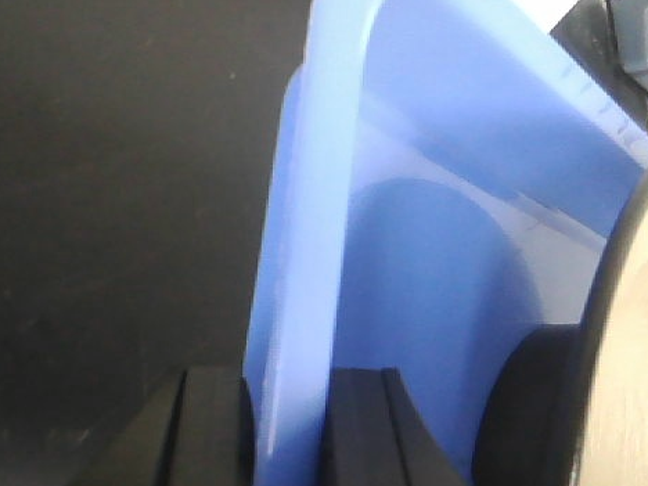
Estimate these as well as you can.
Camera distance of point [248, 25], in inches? ~17.9 in
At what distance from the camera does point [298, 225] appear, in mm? ~104 mm
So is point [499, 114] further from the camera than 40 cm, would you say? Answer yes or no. no
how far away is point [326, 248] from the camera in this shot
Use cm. ~10.6 cm
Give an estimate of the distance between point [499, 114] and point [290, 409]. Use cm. ~10.7 cm
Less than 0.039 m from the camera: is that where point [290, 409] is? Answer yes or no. no
